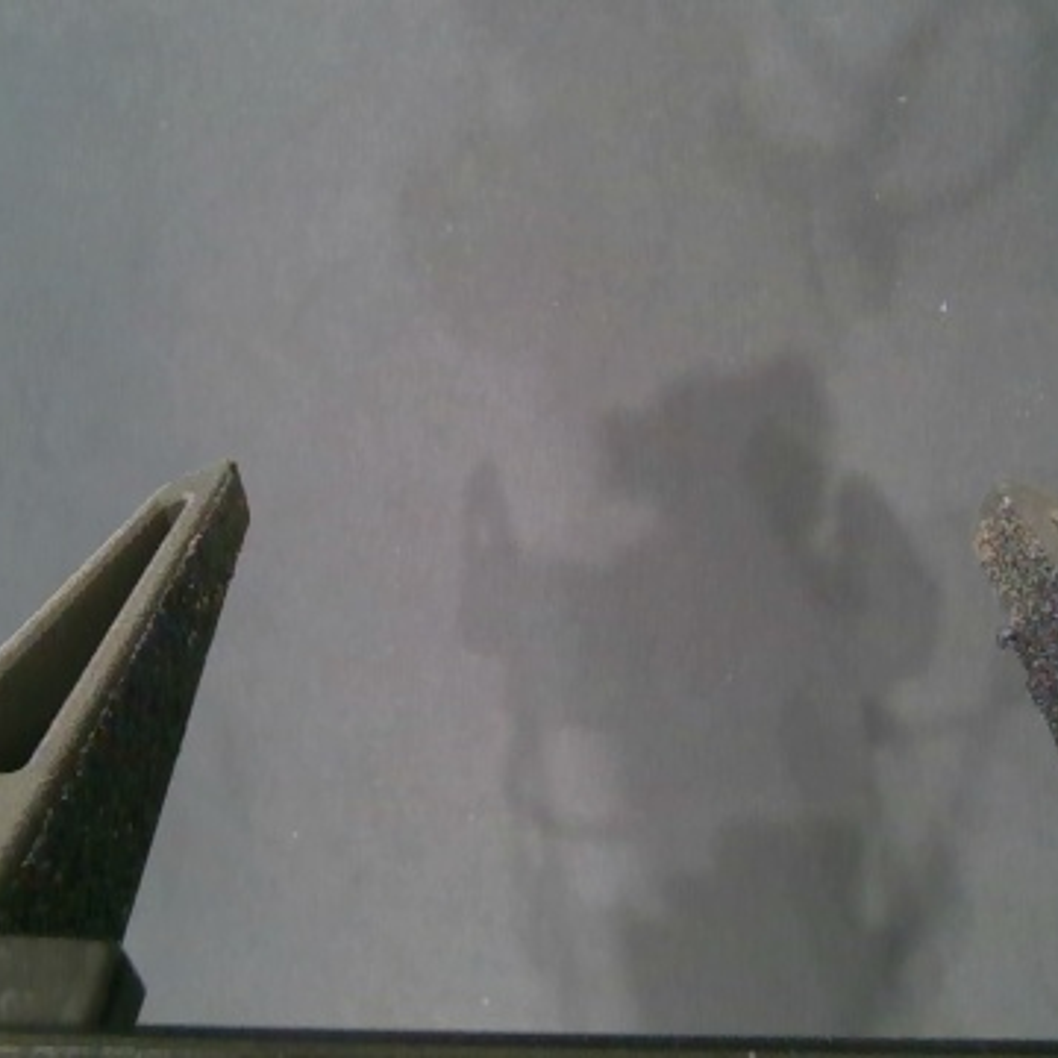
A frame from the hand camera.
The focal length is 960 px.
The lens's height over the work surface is 27.2 centimeters.
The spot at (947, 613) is 0.0 centimeters above the work surface.
